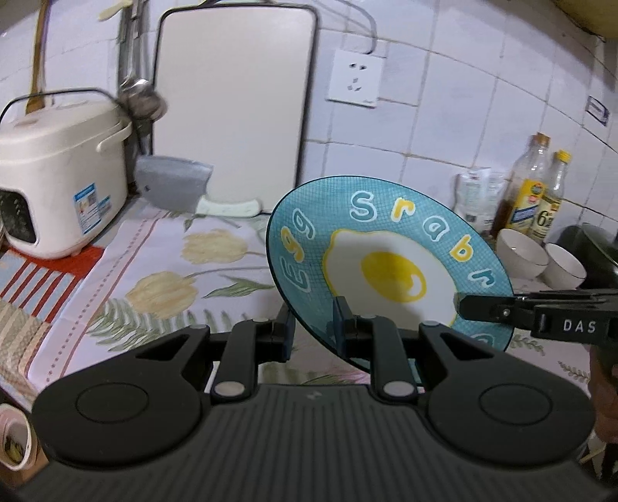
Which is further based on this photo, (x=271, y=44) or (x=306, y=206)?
(x=271, y=44)

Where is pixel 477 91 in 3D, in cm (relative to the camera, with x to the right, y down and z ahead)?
(31.5, -27.7, 42.3)

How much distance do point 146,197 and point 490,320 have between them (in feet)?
1.775

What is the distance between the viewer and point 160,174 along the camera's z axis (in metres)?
0.457

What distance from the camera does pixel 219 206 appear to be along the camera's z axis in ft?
1.550

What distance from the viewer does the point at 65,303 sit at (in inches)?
10.44

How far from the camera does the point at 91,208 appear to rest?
34.0 centimetres

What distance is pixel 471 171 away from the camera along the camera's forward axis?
49.0cm

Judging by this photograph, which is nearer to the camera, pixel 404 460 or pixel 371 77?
pixel 404 460

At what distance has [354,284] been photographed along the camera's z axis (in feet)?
0.624

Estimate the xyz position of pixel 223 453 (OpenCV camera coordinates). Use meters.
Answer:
(-0.016, 0.039, 0.040)

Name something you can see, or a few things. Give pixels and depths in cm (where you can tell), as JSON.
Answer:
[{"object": "dark pot", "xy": [587, 247]}, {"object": "white rice cooker", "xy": [58, 162]}, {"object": "cutting board", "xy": [232, 108], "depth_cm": 42.5}, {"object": "blue plate", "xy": [386, 247], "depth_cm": 22.5}, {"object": "cleaver", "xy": [174, 182], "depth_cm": 46.3}, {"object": "wall socket", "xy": [355, 77], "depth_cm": 42.4}]

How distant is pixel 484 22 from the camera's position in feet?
1.119

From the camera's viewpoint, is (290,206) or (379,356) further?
(290,206)

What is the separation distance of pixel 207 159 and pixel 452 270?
0.415 meters

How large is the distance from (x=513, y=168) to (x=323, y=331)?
0.599m

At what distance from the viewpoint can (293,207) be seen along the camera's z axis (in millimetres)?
207

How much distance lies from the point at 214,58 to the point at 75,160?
0.267 metres
